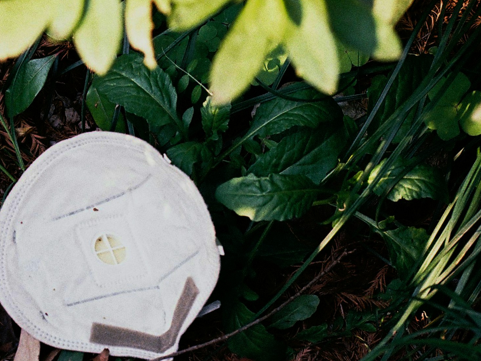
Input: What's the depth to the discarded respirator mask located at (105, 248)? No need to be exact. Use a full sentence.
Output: Relative to the camera, the discarded respirator mask located at (105, 248) sits at a depth of 61 cm.
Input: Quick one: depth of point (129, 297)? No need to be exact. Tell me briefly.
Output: Point (129, 297) sits 60 cm from the camera.
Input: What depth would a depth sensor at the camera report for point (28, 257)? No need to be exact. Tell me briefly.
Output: Point (28, 257) lies at roughly 60 cm from the camera.
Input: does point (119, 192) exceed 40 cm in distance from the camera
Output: Yes
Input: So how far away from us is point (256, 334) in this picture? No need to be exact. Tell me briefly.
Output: The image puts point (256, 334) at a depth of 59 cm.
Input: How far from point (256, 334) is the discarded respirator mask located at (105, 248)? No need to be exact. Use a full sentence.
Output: A string stretched from the discarded respirator mask located at (105, 248) to point (256, 334) would measure 11 cm.
